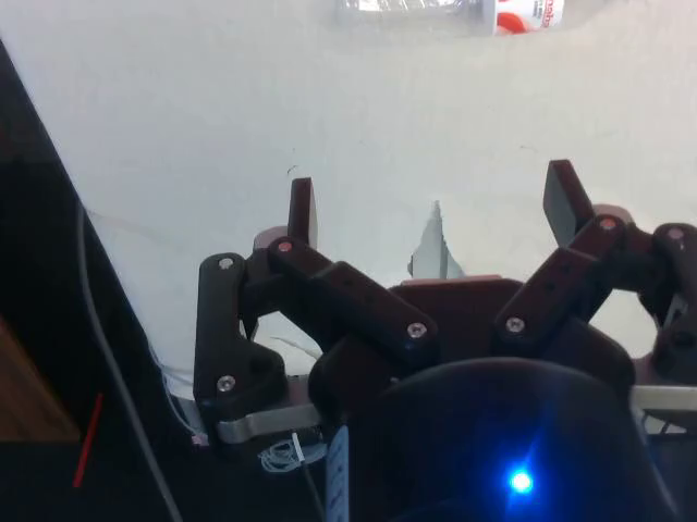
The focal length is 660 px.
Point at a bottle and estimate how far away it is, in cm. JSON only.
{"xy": [506, 21], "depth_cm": 47.8}
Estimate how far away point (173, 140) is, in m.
0.632
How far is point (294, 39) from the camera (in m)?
0.556
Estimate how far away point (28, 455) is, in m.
1.145
